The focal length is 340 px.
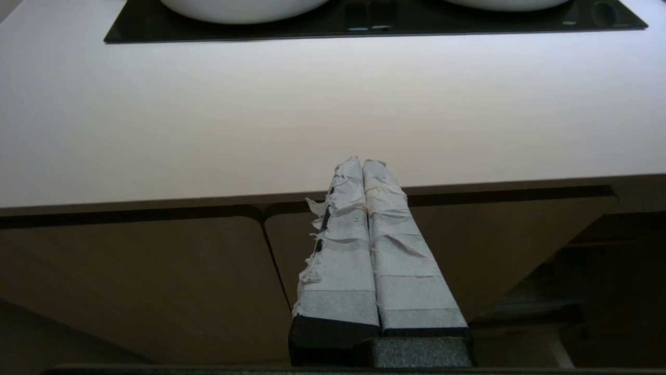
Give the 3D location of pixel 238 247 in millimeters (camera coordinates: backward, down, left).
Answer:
(-413, 68, 115)

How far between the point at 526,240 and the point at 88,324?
2.481 ft

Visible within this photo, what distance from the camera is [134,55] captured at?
18.14 inches

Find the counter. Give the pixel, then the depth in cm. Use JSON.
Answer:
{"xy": [260, 114], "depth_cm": 39.8}

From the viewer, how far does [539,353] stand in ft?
3.604

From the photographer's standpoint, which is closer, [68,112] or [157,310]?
[68,112]

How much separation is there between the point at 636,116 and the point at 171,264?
24.07 inches

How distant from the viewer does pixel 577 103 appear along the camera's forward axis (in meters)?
0.424

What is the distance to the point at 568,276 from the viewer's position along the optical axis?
0.938 metres

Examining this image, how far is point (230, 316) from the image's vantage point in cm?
63.5

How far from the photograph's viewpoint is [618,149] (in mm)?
380

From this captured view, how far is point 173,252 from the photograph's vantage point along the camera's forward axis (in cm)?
41.1

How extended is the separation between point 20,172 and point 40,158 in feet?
0.070

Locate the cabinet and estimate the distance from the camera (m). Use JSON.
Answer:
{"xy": [129, 281], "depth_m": 0.473}

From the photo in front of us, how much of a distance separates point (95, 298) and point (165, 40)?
40.0cm

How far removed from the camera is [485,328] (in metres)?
1.048

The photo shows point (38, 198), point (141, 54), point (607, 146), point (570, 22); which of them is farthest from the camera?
point (570, 22)

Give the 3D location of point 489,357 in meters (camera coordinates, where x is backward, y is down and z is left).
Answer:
(-1.089, 0.536, -0.509)

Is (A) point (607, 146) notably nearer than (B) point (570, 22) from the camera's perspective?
Yes
